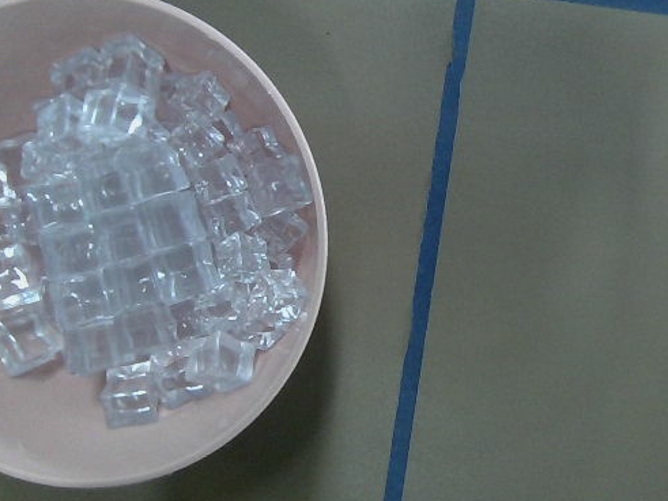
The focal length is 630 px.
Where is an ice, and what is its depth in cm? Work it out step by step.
Position in the image: (129, 395)
Edge pixels: (123, 367), (134, 425)
Size in pixels = sqrt((134 - 123)^2 + (425 - 367)^2) = 59 px
Physical size ≈ 2.9 cm
Depth = focal length * physical size / size in pixels = 630 * 2.9 / 59 = 31.0 cm
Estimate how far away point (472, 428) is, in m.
0.349
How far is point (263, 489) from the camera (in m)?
0.352
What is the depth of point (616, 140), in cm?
34.1
